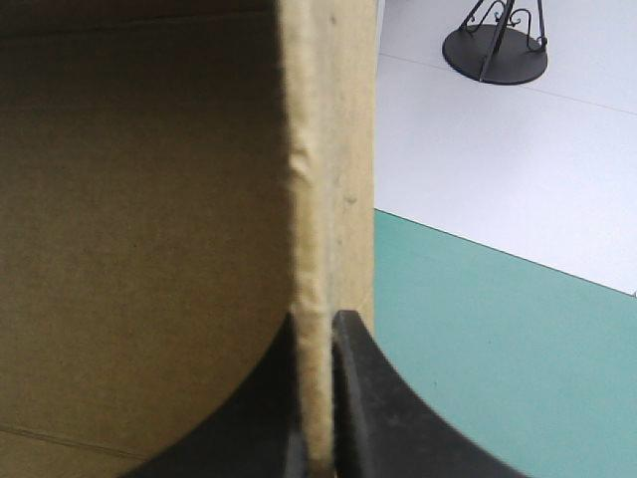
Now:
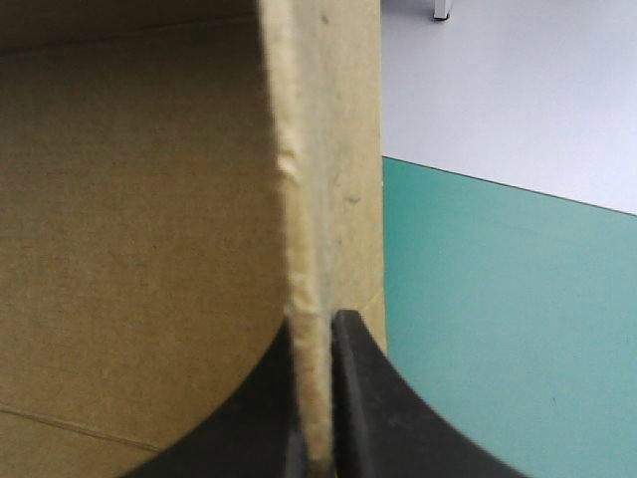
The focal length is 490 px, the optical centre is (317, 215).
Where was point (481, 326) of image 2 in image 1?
[385, 325]
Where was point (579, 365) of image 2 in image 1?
[454, 356]
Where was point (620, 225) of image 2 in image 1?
[489, 257]
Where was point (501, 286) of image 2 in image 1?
[401, 296]
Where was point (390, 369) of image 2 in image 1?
on the gripper
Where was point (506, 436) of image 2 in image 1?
hidden
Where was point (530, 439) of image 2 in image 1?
hidden
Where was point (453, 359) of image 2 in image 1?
hidden
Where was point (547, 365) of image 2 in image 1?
[432, 355]
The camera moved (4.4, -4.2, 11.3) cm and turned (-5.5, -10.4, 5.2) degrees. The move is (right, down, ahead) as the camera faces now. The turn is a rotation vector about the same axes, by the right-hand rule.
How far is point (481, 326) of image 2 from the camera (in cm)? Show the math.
Same point in image 1: (385, 325)
Lens distortion: small
Without the rotation = (385, 325) rotated by (5.5, 10.4, -5.2) degrees = (485, 269)
Parallax in y = 269 - 326 = -57 px
Pixels from centre = 269 - 215 = 54 px
Depth = (focal length * move down - pixels from centre * move ahead) / parallax = (490 * (-4.2) - 54 * 11.3) / (-57) = (-2058 - 610.2) / (-57) = -2668.2 / (-57) = 46.8 cm
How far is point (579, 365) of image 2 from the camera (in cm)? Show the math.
Same point in image 1: (454, 356)
Lens distortion: small
Without the rotation = (454, 356) rotated by (5.5, 10.4, -5.2) degrees = (563, 297)
Parallax in y = 297 - 365 = -68 px
Pixels from centre = 297 - 215 = 82 px
Depth = (focal length * move down - pixels from centre * move ahead) / parallax = (490 * (-4.2) - 82 * 11.3) / (-68) = (-2058 - 926.6) / (-68) = -2984.6 / (-68) = 43.9 cm
